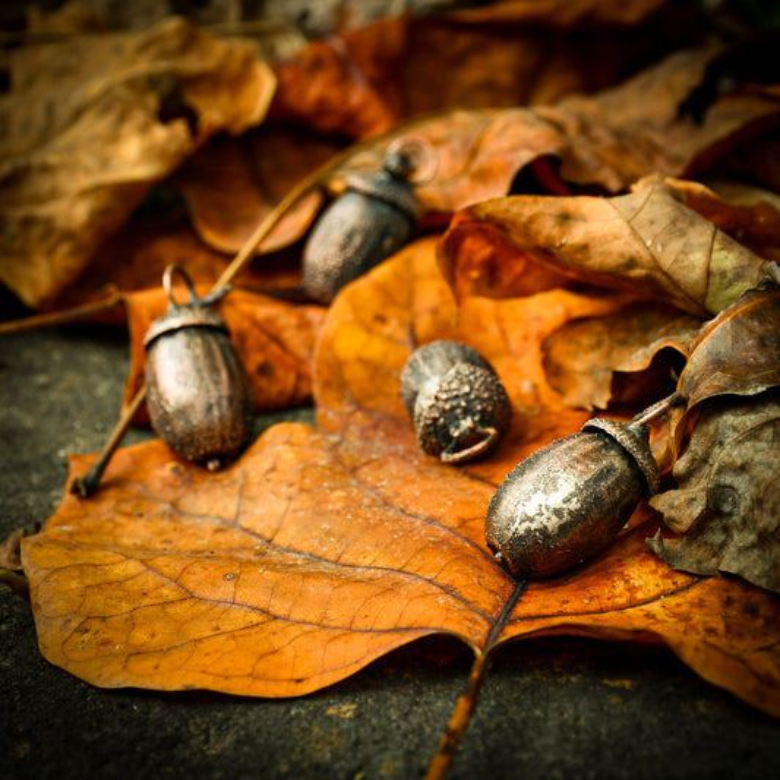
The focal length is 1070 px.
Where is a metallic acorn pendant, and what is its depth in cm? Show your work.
Location: (196, 381)
Endpoints: (171, 265), (215, 469)
Size in pixels = √((215 − 171)² + (469 − 265)²) = 209 px
Real size ≈ 3.0 cm
Depth = focal length × real size / size in pixels = 1070 × 3.0 / 209 = 15.4 cm
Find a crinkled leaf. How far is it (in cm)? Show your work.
Location: (473, 130)
Endpoints: (201, 152), (776, 104)
Size in pixels = √((776 − 201)² + (152 − 104)²) = 577 px
Real size ≈ 10.8 cm
Depth = focal length × real size / size in pixels = 1070 × 10.8 / 577 = 20.0 cm
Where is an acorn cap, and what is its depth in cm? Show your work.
Location: (185, 321)
Endpoints: (147, 331), (220, 315)
Size in pixels = √((220 − 147)² + (331 − 315)²) = 75 px
Real size ≈ 1.1 cm
Depth = focal length × real size / size in pixels = 1070 × 1.1 / 75 = 15.7 cm
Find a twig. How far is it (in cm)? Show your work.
Location: (220, 284)
Endpoints: (73, 492), (357, 144)
Size in pixels = √((357 − 73)² + (492 − 144)²) = 449 px
Real size ≈ 7.6 cm
Depth = focal length × real size / size in pixels = 1070 × 7.6 / 449 = 18.1 cm
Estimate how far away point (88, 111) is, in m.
0.192
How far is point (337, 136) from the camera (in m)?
0.211
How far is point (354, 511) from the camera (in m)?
0.137
